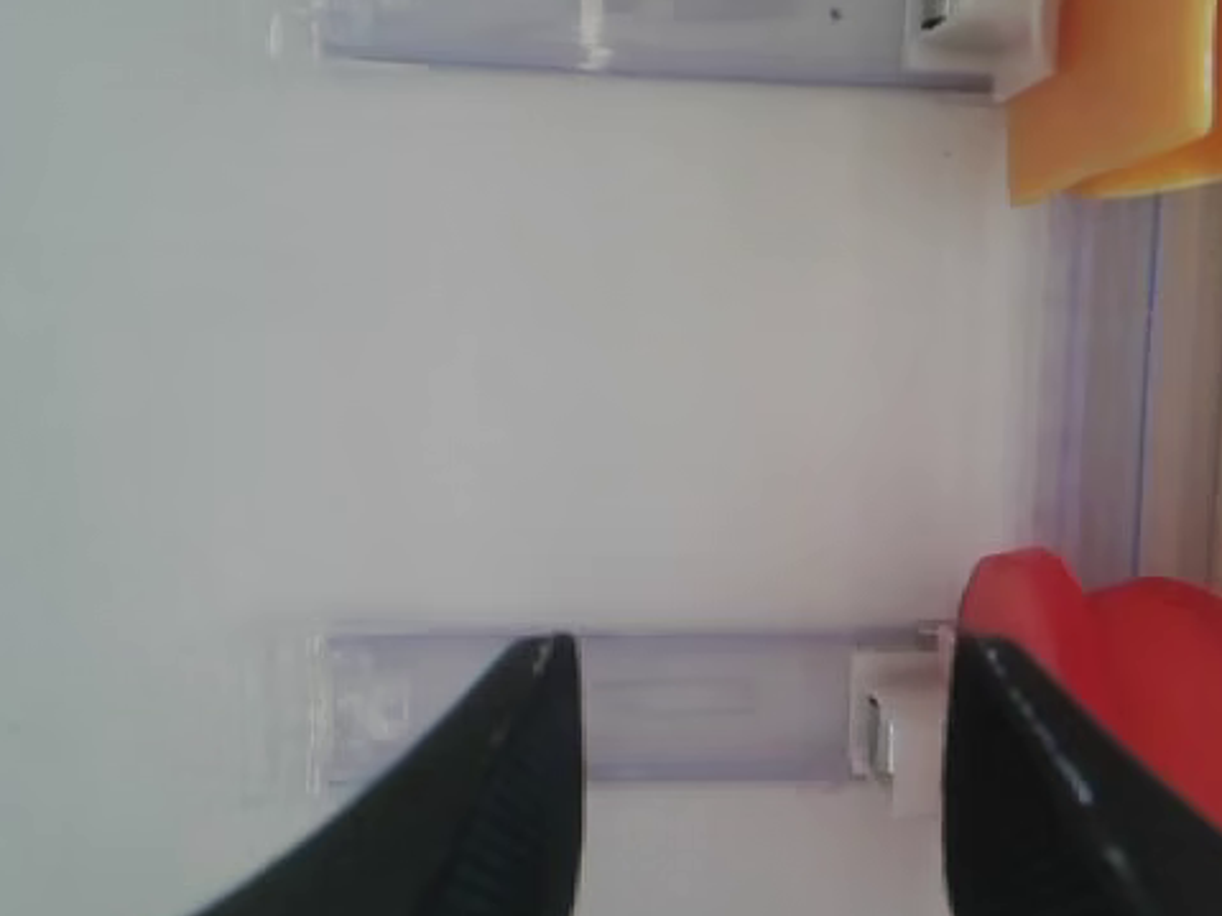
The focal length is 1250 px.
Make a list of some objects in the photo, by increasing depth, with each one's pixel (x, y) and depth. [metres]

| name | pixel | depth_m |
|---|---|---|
| white plastic clip | [896, 700] | 0.241 |
| clear plastic strip | [728, 708] | 0.271 |

